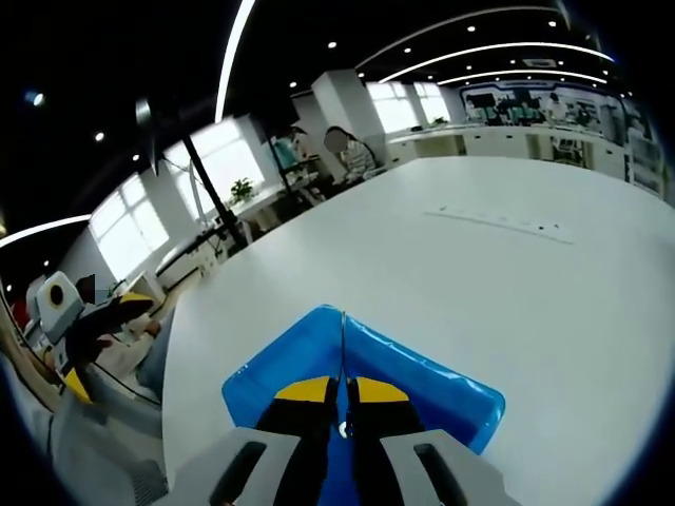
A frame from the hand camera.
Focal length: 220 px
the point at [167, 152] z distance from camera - 2700 millimetres.
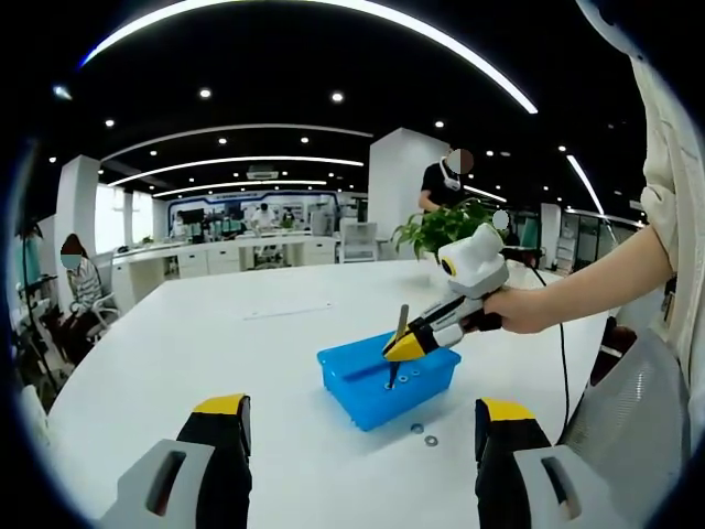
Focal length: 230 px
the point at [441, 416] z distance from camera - 253 millimetres.
